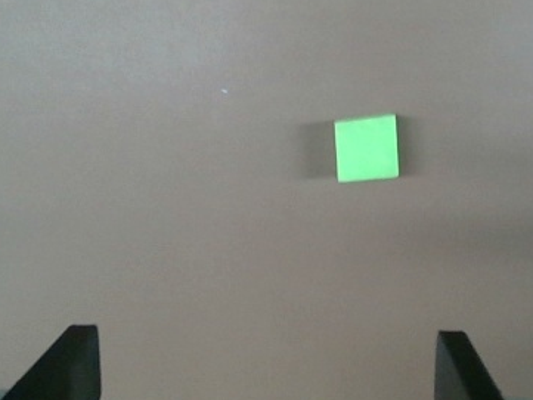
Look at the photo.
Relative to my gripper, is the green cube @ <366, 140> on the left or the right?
Right

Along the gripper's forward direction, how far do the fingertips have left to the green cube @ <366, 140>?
0.399 metres

